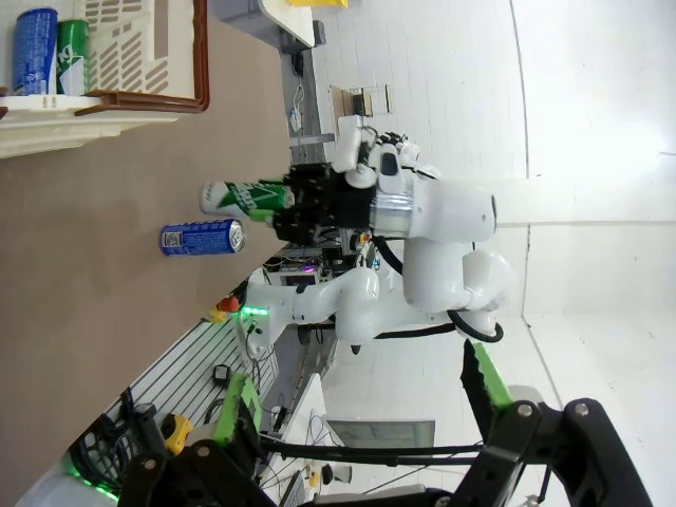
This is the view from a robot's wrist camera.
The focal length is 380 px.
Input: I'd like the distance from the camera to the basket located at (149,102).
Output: Approximately 261 millimeters.
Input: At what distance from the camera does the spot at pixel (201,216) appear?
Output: About 684 millimeters from the camera.
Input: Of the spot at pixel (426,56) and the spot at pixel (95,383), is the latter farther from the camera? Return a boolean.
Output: False
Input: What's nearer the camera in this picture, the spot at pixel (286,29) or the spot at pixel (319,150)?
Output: The spot at pixel (286,29) is in front.
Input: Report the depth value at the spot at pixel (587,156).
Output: The spot at pixel (587,156) sits about 3576 millimeters away.
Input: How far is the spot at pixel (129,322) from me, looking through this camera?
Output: Close to 486 millimeters.
